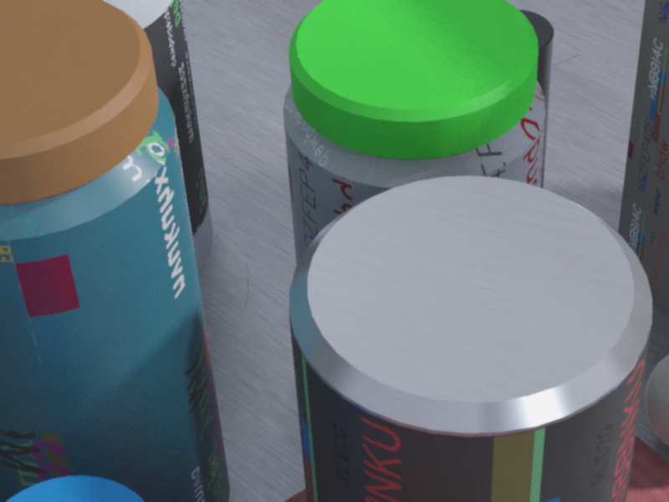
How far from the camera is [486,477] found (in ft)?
0.914

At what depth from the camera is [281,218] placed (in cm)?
47.8

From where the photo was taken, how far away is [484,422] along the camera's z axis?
0.270m

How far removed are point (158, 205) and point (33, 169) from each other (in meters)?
0.033

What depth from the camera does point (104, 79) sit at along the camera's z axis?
0.286 meters

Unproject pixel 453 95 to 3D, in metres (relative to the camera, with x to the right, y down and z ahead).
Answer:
(0.028, -0.036, 0.335)

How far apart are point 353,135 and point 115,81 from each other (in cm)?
7.2

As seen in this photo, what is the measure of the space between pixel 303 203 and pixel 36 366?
9.0cm

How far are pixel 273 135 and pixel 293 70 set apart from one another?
0.163 meters

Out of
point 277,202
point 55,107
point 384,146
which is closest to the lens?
point 55,107

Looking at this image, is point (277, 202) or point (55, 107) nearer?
point (55, 107)

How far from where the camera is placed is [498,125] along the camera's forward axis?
341mm

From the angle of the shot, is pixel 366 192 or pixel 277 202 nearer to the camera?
pixel 366 192

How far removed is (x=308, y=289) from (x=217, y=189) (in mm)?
202

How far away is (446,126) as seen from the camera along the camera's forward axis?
33.4 centimetres

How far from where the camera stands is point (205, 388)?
1.144 ft

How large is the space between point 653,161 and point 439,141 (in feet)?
0.341

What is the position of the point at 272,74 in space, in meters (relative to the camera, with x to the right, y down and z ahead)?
(-0.023, -0.066, 0.538)

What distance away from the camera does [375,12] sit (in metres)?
0.362

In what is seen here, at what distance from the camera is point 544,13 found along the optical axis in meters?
0.559

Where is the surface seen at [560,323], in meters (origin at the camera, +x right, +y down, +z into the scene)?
(0.044, 0.014, 0.284)

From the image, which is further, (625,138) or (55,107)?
(625,138)

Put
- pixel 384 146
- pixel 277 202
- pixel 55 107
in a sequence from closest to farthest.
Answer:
pixel 55 107 < pixel 384 146 < pixel 277 202
